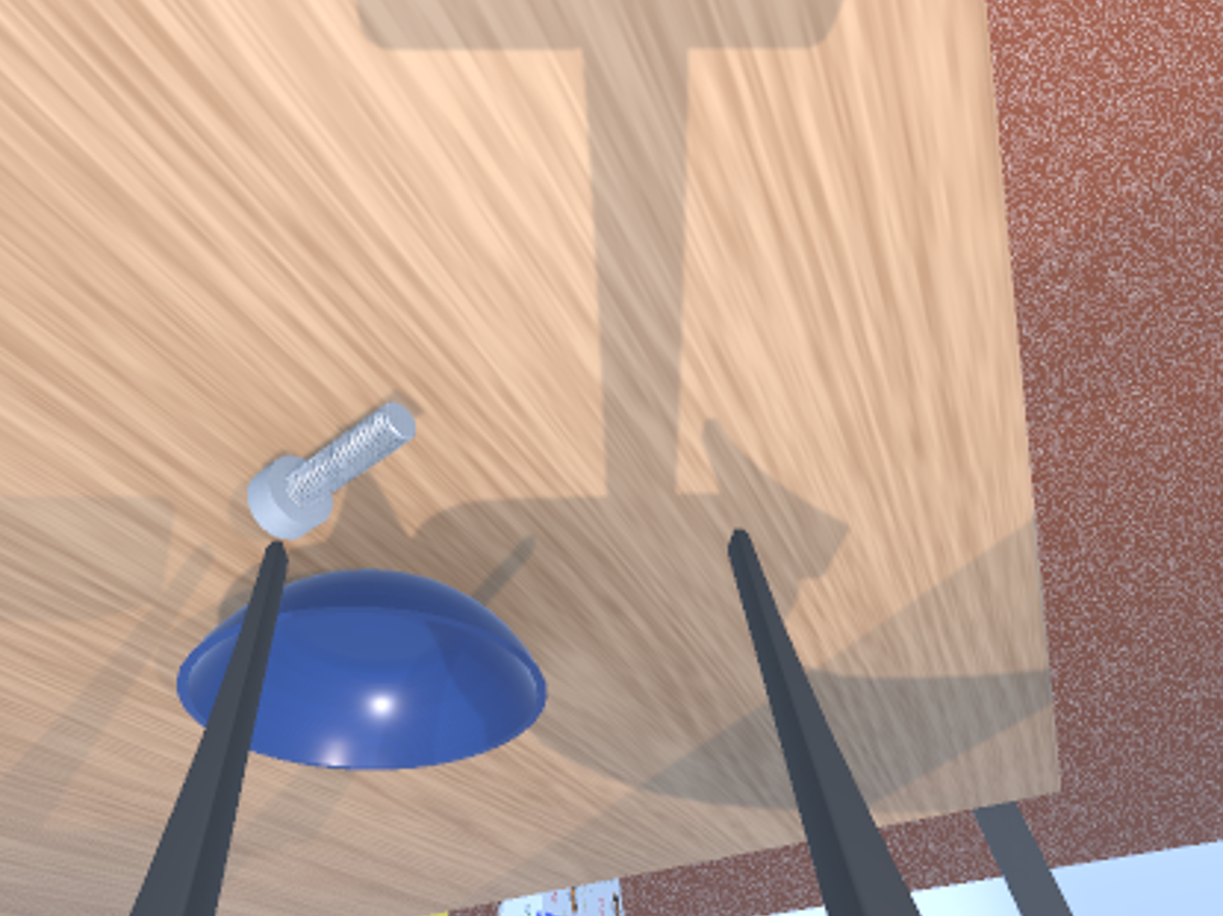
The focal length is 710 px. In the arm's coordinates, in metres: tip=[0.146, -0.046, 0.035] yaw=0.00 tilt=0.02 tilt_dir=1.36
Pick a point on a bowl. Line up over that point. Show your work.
Bowl: pixel (378, 675)
Spot straight below the gripper: (503, 385)
Error right in the image: about -0.044 m
Error up in the image: about -0.130 m
Image right, in the arm's axes = (cos(yaw), sin(yaw)) = (cos(0.00), sin(0.00)) = (1.000, 0.000)
Image up, in the arm's axes = (-sin(yaw), cos(yaw)) = (0.000, 1.000)
Move = error right * image right + error up * image up = -0.044 * (1.000, 0.000) + (-0.130) * (0.000, 1.000) = (-0.044, -0.130) m
Target = tip + move = (0.146, -0.046) + (-0.044, -0.130) = (0.102, -0.176) m
Distance to move = sqrt((-0.044)^2 + (-0.130)^2) = 0.137 m
Already lined up (within 0.02 m)? 0.137 >= 0.02, so no
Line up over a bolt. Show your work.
Bolt: pixel (302, 490)
Spot straight below the gripper: (503, 385)
Error right in the image: about -0.048 m
Error up in the image: about -0.020 m
Image right, in the arm's axes = (cos(yaw), sin(yaw)) = (cos(0.00), sin(0.00)) = (1.000, 0.000)
Image up, in the arm's axes = (-sin(yaw), cos(yaw)) = (0.000, 1.000)
Move = error right * image right + error up * image up = -0.048 * (1.000, 0.000) + (-0.020) * (0.000, 1.000) = (-0.048, -0.020) m
Target = tip + move = (0.146, -0.046) + (-0.048, -0.020) = (0.098, -0.066) m
Distance to move = sqrt((-0.048)^2 + (-0.020)^2) = 0.052 m
Already lined up (within 0.02 m)? 0.052 >= 0.02, so no
